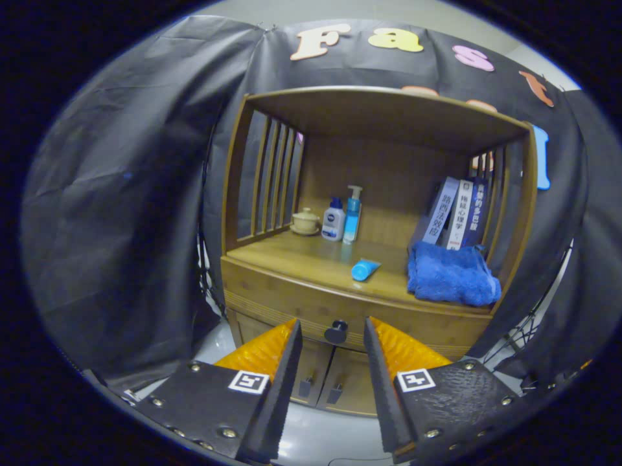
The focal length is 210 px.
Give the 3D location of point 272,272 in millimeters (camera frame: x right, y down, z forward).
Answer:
(-71, 82, 374)

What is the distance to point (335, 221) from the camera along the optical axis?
0.594 metres

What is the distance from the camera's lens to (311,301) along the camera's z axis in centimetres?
34.4

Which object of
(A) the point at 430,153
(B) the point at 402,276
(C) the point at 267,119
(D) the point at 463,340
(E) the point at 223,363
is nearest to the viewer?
(E) the point at 223,363

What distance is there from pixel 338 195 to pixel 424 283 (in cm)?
44.9

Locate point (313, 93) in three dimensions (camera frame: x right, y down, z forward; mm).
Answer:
(-5, -304, 319)

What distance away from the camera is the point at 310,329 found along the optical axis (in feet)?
1.182

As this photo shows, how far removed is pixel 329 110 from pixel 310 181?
308 millimetres

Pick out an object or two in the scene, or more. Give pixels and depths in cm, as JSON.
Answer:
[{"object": "drawer", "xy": [280, 304], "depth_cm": 37.3}, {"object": "blue tube", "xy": [365, 268], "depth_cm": 35.2}, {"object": "folded blue towel", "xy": [452, 274], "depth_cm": 27.8}, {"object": "shelf roof", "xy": [383, 112], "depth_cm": 36.4}, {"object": "small lidded pot", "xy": [306, 222], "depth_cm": 61.6}, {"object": "blue pump bottle", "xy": [352, 215], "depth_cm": 58.7}]

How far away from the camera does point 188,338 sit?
72.1 cm

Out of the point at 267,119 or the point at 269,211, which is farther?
the point at 269,211

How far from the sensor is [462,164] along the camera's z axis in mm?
499

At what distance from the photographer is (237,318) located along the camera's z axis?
1.423 feet

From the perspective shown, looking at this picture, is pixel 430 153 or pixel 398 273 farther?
pixel 430 153

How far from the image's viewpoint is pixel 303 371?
1.324 feet

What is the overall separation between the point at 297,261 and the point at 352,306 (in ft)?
0.529

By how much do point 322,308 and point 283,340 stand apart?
245 millimetres

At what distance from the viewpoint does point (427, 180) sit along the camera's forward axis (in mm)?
554
